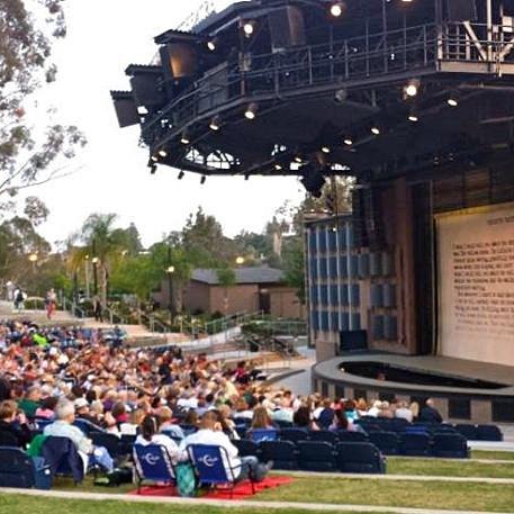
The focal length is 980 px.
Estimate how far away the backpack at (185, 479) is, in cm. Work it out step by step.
Opposite edges: (184, 461), (187, 497)
Physical size ~ 37.2 cm
Apparent size = sqrt((187 - 184)**2 + (497 - 461)**2) = 36 px
Depth = focal length * physical size / apparent size = 980 * 37.2 / 36 = 1012.7 cm
